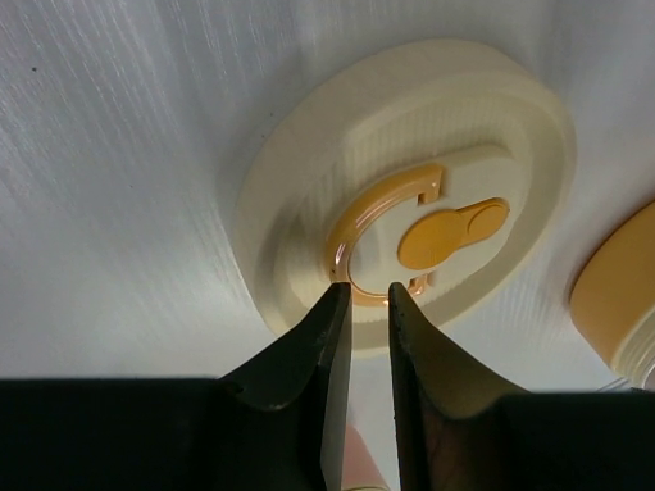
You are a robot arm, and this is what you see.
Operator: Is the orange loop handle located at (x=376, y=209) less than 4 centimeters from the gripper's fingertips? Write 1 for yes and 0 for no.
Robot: 1
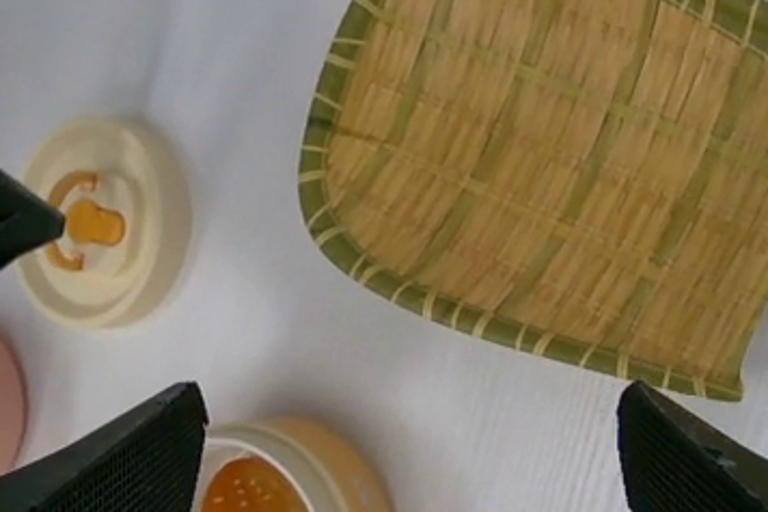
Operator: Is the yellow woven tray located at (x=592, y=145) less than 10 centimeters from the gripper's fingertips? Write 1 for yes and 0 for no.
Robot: 0
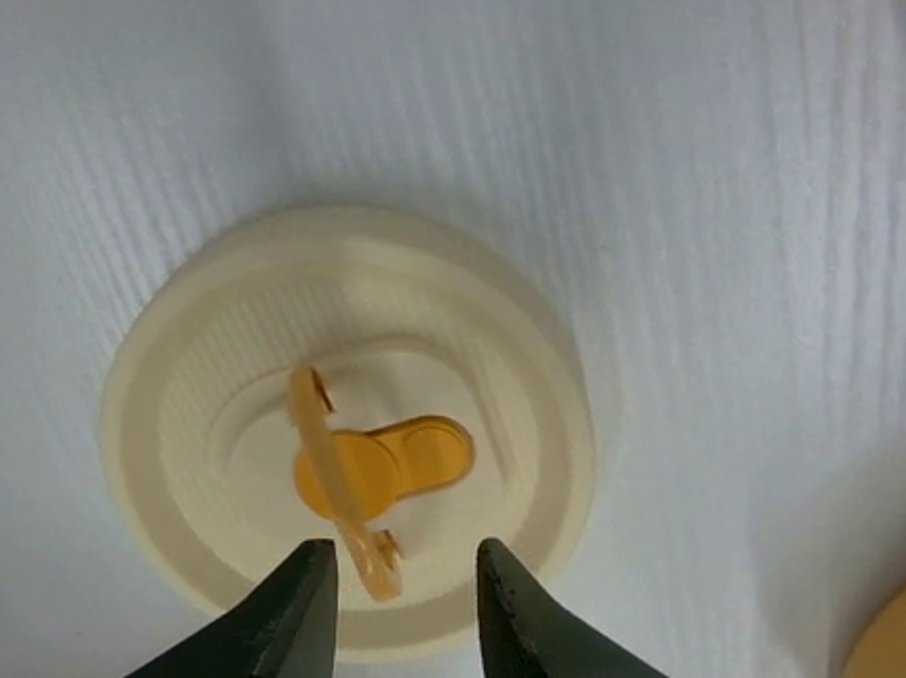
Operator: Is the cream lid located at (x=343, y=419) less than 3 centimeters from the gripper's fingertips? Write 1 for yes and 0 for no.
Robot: 0
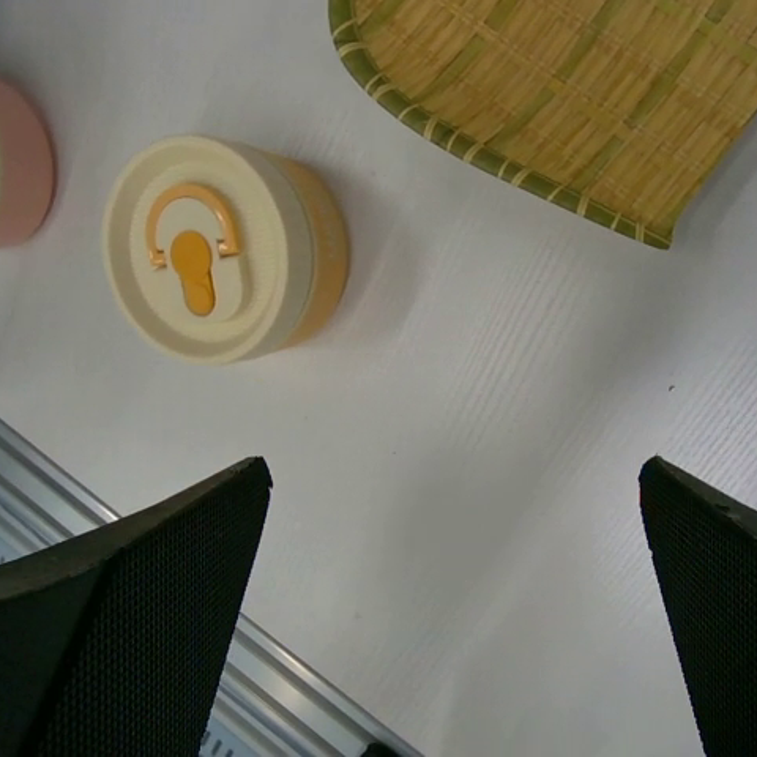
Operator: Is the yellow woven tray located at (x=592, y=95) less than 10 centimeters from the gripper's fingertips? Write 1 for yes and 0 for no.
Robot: 0
